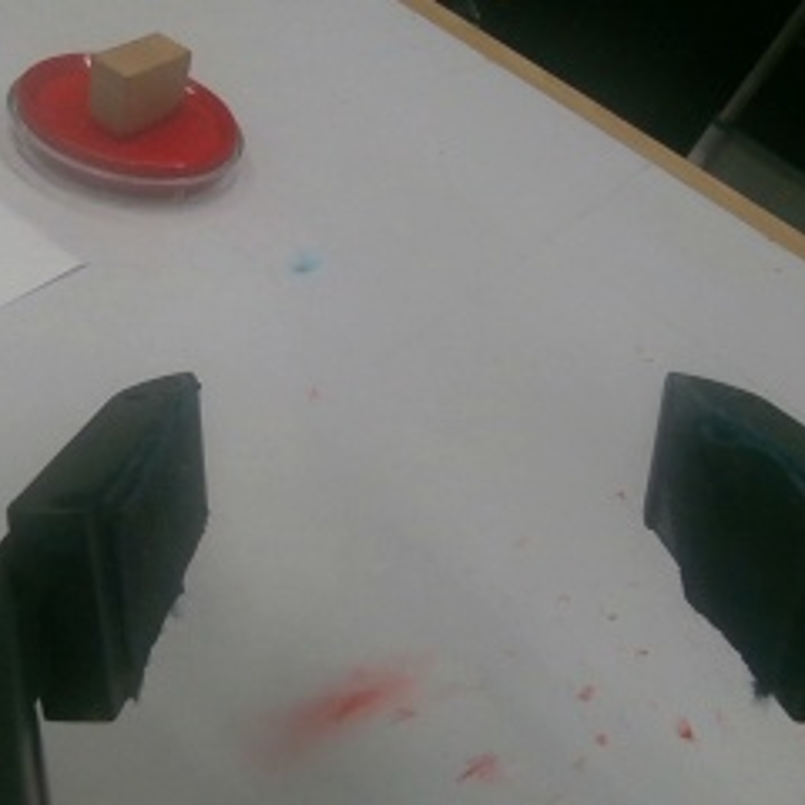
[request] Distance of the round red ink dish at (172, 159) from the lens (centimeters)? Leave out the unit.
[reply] 24.8
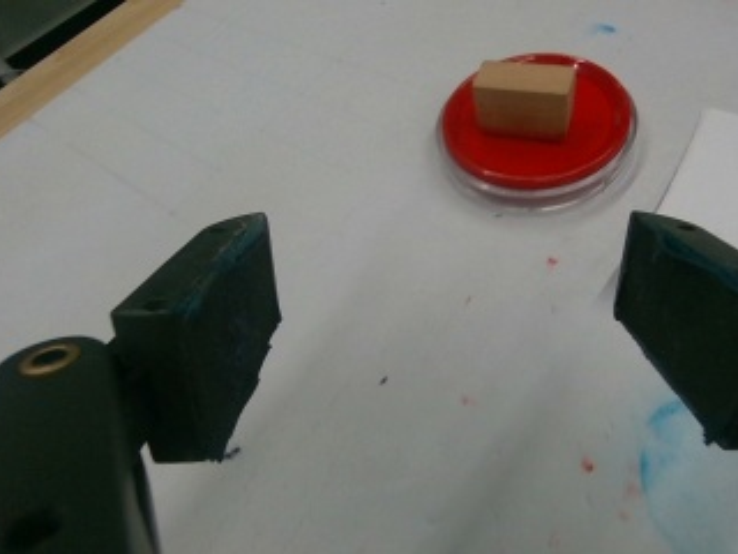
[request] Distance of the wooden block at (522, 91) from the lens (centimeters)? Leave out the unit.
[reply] 18.1
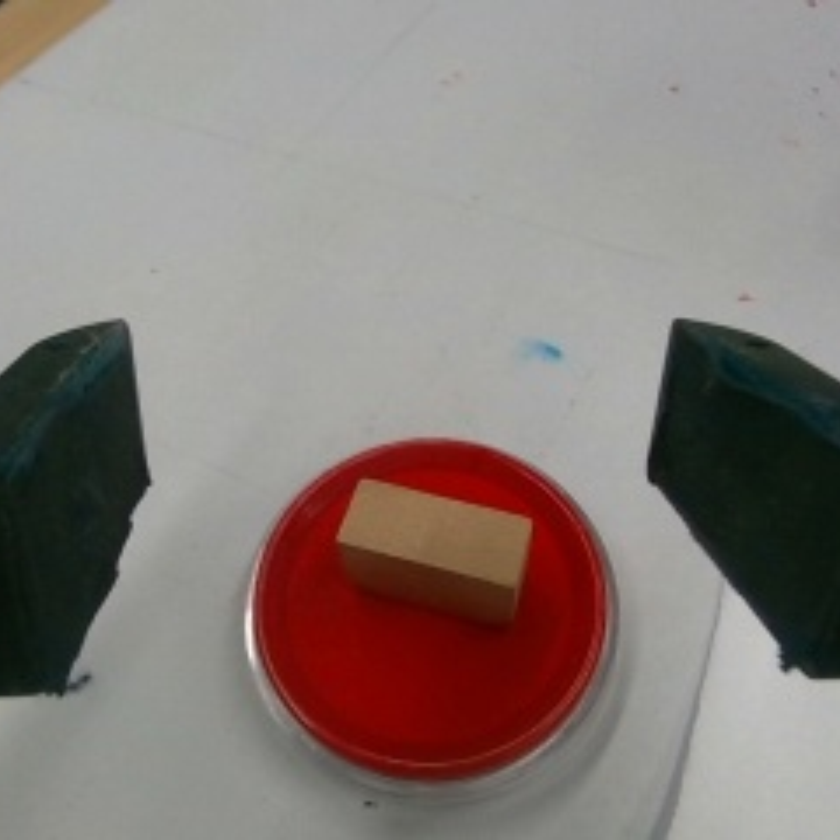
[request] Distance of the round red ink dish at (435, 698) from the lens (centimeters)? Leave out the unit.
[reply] 15.1
